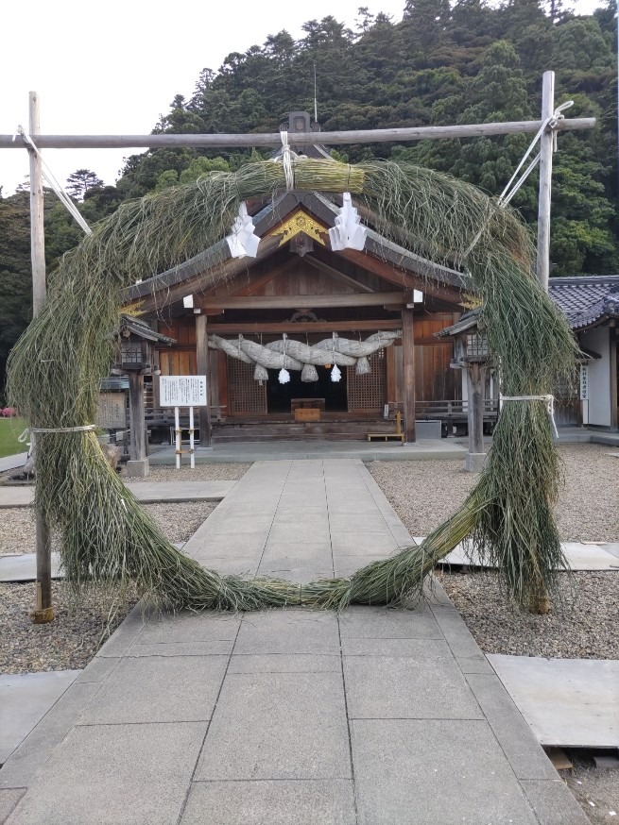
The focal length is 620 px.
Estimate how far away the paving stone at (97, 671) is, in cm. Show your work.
Edges: (73, 681), (120, 658)
Actual span ≈ 26.6 cm
Apparent span = √((120 − 73)² + (681 − 658)²) = 52 px
Distance = focal length × actual span ÷ apparent span = 620 × 26.6 ÷ 52 = 317.2 cm
